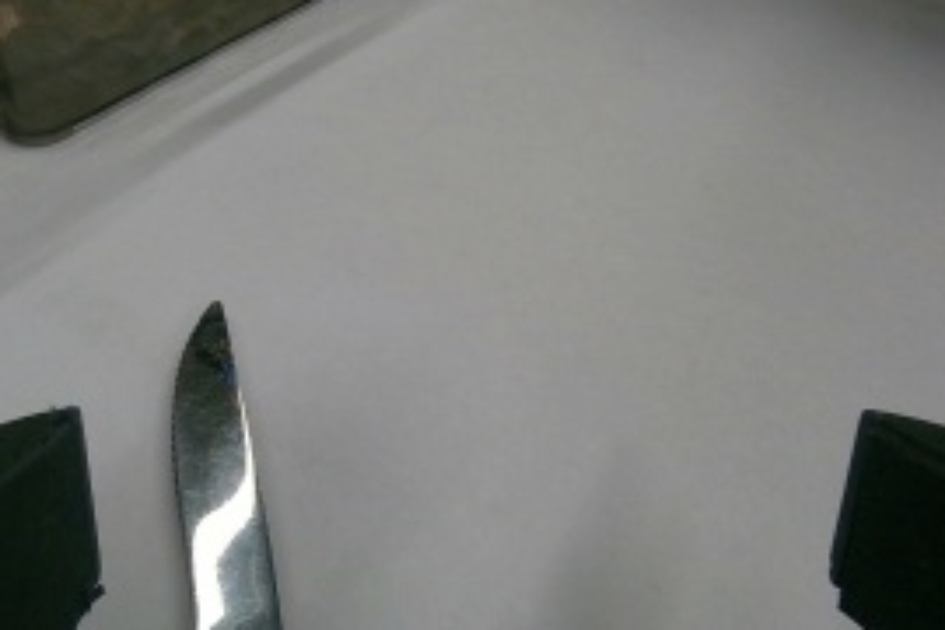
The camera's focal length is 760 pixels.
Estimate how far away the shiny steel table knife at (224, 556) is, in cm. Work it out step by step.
True size ≈ 1.4 cm
Endpoints: (190, 561), (270, 551)
Apparent size = √((270 - 190)² + (561 - 551)²) = 81 px
Depth = focal length × true size / apparent size = 760 × 1.4 / 81 = 13.1 cm
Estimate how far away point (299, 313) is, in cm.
18.1
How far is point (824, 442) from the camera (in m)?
0.175
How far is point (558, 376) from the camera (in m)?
0.178
